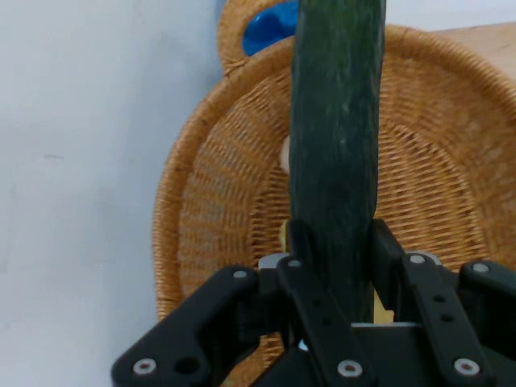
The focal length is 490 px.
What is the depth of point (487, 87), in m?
0.287
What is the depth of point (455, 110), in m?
0.335
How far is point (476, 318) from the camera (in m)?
0.146
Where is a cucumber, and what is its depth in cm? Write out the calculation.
Location: (337, 60)
Opposite edges: (290, 157), (377, 161)
Size in pixels = √((377 - 290)² + (161 - 157)²) = 87 px
Physical size ≈ 3.4 cm
Depth = focal length × physical size / size in pixels = 490 × 3.4 / 87 = 19.1 cm
